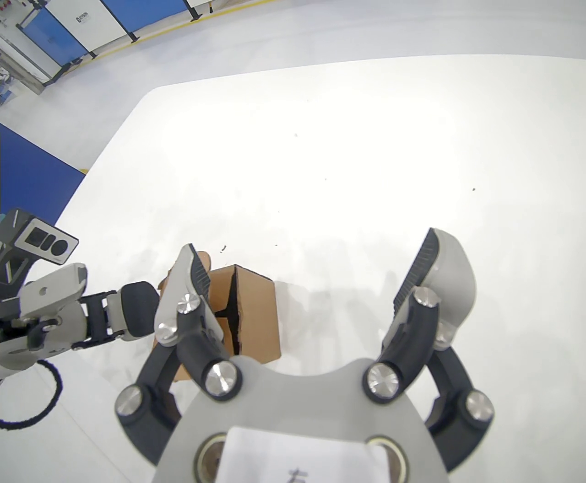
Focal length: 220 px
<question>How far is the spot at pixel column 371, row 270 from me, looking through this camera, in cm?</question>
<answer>23.5</answer>
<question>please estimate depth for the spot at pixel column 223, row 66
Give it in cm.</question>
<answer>190.3</answer>
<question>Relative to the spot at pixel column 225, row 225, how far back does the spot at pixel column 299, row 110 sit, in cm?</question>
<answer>5.9</answer>
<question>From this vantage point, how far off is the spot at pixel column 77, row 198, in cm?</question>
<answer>46.0</answer>
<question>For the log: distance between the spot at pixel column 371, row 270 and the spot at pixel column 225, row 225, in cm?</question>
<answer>20.6</answer>
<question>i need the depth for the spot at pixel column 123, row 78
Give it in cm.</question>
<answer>249.7</answer>
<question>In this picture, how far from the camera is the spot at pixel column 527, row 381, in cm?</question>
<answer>16.6</answer>
